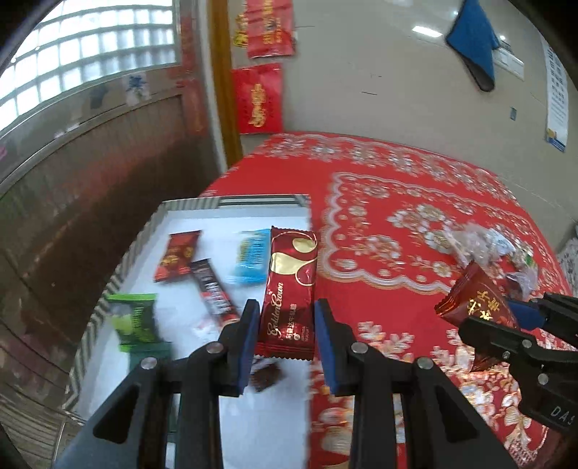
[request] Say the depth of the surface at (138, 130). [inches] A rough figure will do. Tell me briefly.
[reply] The depth of the surface at (138, 130) is 15 in.
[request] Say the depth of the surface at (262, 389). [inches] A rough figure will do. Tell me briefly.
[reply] The depth of the surface at (262, 389) is 5 in.
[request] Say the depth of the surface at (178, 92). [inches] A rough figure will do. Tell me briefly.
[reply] The depth of the surface at (178, 92) is 18 in.
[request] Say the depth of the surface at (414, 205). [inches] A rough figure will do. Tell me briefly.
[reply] The depth of the surface at (414, 205) is 13 in.
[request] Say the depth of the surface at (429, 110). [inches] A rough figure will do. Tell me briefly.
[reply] The depth of the surface at (429, 110) is 20 in.
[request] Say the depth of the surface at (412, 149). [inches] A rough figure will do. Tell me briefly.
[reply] The depth of the surface at (412, 149) is 23 in.
